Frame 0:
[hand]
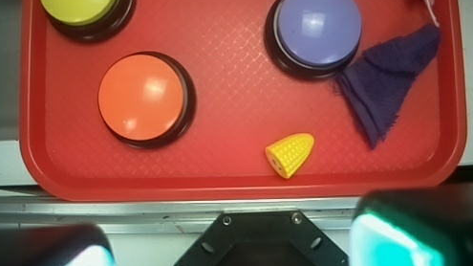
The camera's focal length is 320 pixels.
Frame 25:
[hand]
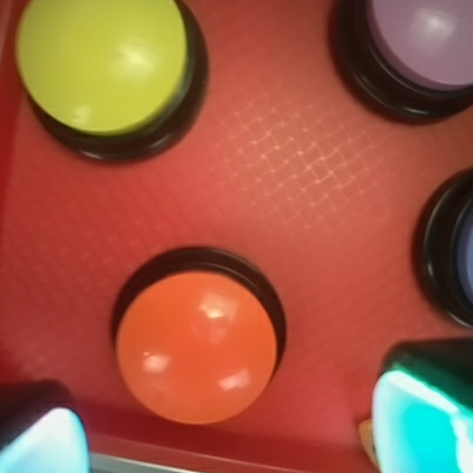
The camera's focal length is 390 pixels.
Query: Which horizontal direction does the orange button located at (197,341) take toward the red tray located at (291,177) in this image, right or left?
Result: right
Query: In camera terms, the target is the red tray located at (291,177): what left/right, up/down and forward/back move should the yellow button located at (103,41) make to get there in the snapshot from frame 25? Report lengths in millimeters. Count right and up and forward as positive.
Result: +79, -45, +42
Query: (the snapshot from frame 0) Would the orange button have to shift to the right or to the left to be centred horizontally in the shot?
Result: right
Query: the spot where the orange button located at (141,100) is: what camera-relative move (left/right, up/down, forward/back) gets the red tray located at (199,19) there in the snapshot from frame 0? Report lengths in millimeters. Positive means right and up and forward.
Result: -41, -77, -38
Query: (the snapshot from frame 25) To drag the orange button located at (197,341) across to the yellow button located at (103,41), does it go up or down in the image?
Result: up
